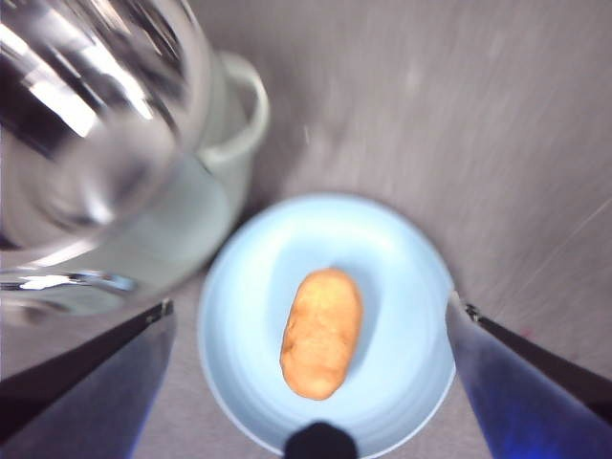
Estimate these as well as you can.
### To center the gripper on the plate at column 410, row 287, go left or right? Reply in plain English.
Relative to my fingers, the plate is on my right.

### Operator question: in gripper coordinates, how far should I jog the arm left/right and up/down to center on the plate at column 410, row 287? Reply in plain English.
The sideways and vertical offset from the gripper's axis to the plate at column 410, row 287 is 80 millimeters right and 101 millimeters down.

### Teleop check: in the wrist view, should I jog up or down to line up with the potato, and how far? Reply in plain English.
From the hand camera's perspective, the potato is offset from the gripper centerline by 102 millimeters down.

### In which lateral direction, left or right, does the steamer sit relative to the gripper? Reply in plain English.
The side of the gripper that the steamer is on is the left.

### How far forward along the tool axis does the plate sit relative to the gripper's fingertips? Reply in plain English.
Counting only the direction the gripper points, the plate is ahead of the jaw tips by 197 millimeters.

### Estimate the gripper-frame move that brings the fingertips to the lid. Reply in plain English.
The displacement from the fingertips to the lid in the end-effector frame is 210 millimeters left, 7 millimeters up and 292 millimeters forward.

